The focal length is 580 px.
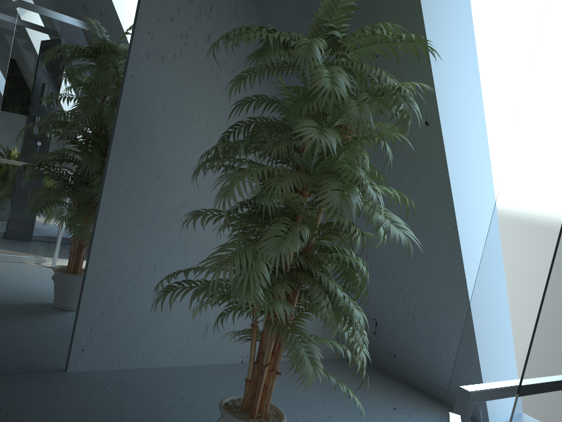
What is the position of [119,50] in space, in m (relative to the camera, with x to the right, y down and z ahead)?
(-0.79, -0.79, 2.82)

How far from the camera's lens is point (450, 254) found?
3055 millimetres

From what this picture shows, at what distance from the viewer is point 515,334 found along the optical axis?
659 millimetres

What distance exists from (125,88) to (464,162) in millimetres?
1703

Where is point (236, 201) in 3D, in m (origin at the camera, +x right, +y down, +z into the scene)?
(-0.15, -0.03, 1.88)

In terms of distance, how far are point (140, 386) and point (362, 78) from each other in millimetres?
1897

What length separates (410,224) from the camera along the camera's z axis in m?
3.18

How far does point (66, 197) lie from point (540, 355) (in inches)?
99.6

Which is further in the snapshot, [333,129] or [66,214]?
[66,214]

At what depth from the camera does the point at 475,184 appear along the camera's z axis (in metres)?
2.94

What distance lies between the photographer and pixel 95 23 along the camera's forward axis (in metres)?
2.72

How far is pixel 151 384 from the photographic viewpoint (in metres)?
3.04

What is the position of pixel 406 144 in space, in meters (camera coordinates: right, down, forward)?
(0.62, -0.33, 2.90)

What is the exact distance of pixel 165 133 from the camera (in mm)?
3040

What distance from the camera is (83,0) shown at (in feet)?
8.75

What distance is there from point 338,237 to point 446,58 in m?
0.92

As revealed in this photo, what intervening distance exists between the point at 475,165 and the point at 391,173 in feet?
1.39

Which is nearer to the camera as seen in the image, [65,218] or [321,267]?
[321,267]

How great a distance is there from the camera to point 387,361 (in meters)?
4.09

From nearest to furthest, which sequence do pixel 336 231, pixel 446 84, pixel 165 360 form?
pixel 336 231 → pixel 446 84 → pixel 165 360

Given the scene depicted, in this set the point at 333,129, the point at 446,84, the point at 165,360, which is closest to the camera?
the point at 333,129

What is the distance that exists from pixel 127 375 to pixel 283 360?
3.92 feet
